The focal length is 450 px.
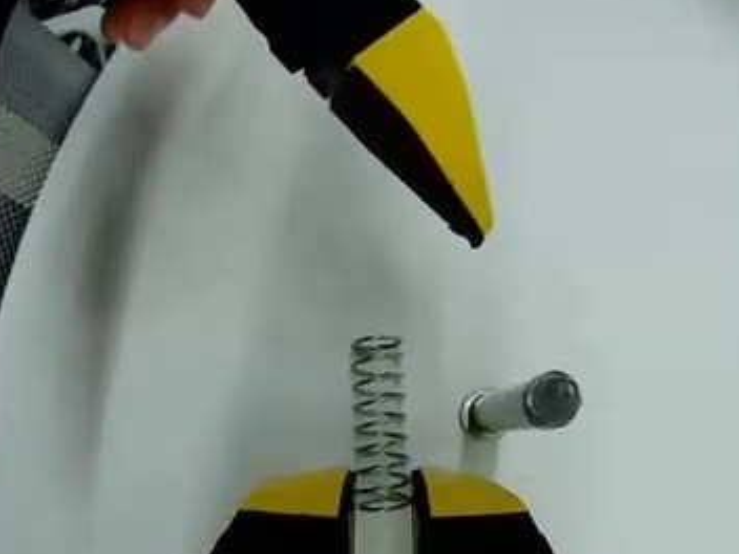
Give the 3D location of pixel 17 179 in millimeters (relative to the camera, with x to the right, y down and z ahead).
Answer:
(-175, -49, 167)

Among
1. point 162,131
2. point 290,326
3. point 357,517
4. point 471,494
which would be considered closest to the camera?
point 471,494

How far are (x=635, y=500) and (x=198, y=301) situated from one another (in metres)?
0.165

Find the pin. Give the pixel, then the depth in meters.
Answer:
[523,403], 0.081 meters

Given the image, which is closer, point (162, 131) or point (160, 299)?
point (160, 299)

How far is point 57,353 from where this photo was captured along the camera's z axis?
0.138 m

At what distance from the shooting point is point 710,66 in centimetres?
19.7

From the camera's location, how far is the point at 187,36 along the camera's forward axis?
0.654 feet

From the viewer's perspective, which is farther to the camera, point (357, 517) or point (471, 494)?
point (357, 517)

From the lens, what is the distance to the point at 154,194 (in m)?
0.162

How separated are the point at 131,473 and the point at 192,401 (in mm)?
35

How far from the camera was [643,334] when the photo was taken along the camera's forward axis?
0.138m

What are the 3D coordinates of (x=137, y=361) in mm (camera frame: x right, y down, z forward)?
(-80, 29, 137)

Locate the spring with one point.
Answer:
(376, 399)

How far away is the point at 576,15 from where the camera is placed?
0.205m

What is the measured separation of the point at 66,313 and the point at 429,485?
14.5 centimetres

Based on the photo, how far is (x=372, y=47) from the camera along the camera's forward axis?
7.8 cm

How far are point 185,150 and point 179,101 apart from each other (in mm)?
32

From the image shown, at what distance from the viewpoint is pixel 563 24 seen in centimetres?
20.1
